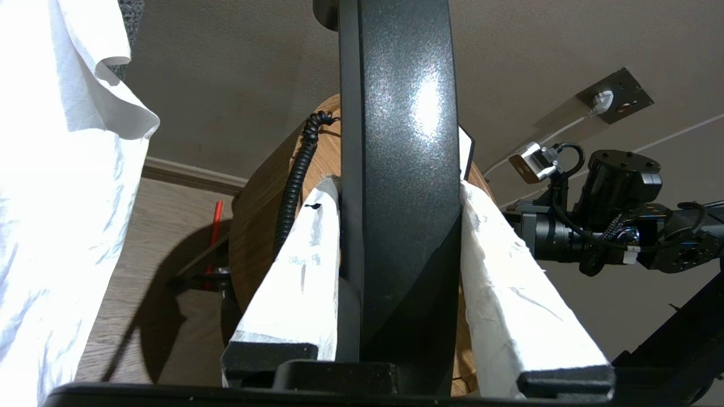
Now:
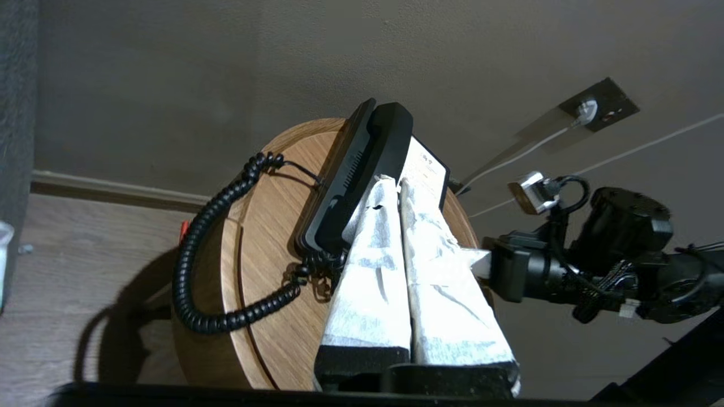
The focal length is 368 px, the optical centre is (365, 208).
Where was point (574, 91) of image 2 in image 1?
[592, 80]
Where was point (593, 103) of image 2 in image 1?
[609, 92]
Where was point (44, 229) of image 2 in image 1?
hidden
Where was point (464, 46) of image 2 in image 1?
[489, 32]
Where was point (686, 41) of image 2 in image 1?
[699, 33]
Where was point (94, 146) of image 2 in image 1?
hidden
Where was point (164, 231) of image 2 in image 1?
[200, 209]
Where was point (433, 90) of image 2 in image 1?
[459, 75]
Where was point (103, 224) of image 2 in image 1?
[147, 198]
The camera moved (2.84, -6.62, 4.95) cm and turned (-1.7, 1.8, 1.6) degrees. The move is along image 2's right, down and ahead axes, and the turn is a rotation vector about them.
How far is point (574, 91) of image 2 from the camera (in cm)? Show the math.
In image 1: (592, 80)
Lens distortion: small
Corrected for the turn = (592, 80) rotated by (1.7, -1.8, -1.6) degrees = (575, 64)
Parallax in y = 64 − 91 = -27 px
Pixels from centre = 64 − 208 = -144 px
Depth = (focal length × move down − pixels from centre × move ahead) ÷ parallax = (368 × (-6.62) − (-144) × 4.95) ÷ (-27) = (-2436.16 − (-712.8)) ÷ (-27) = -1723.36 ÷ (-27) = 63.8 cm
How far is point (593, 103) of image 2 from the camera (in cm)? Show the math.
In image 1: (609, 92)
Lens distortion: small
Corrected for the turn = (609, 92) rotated by (1.7, -1.8, -1.6) degrees = (592, 76)
Parallax in y = 76 − 103 = -27 px
Pixels from centre = 76 − 208 = -132 px
Depth = (focal length × move down − pixels from centre × move ahead) ÷ parallax = (368 × (-6.62) − (-132) × 4.95) ÷ (-27) = (-2436.16 − (-653.4)) ÷ (-27) = -1782.76 ÷ (-27) = 66.0 cm
